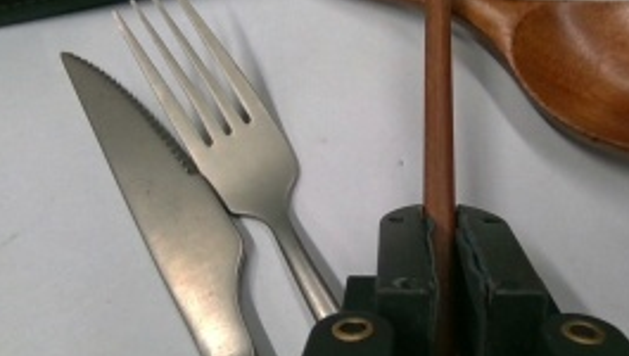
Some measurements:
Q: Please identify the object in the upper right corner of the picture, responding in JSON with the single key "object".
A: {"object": "wooden spoon"}
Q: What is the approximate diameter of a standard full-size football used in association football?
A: A standard full-size football is approximately 22 centimetres in diameter.
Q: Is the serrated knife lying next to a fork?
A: Yes, it is.
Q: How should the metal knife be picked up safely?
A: It should be grasped by its handle, keeping clear of the serrated edge.
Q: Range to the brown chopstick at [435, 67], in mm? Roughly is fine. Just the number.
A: 116
